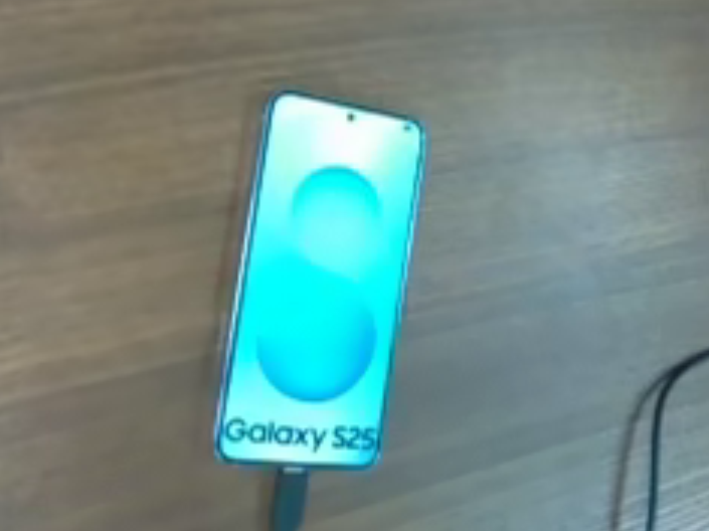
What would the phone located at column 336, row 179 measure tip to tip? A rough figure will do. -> 0.14 m
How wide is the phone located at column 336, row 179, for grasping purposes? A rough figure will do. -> 0.07 m
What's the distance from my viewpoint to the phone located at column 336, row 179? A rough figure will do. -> 0.39 m
